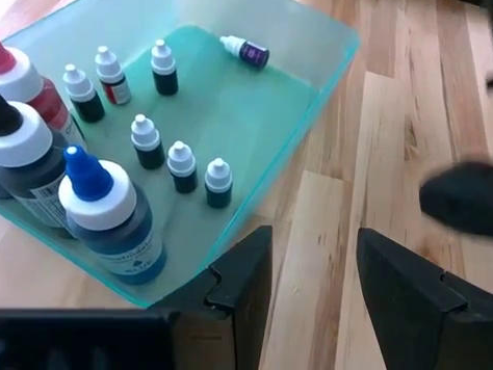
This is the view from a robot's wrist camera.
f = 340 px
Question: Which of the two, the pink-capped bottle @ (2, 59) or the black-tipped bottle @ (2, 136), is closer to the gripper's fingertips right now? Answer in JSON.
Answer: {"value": "black-tipped bottle"}

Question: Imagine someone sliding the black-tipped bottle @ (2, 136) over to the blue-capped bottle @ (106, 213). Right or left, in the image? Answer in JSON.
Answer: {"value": "right"}

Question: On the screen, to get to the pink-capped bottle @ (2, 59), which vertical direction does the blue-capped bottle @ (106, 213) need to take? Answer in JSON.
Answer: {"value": "up"}

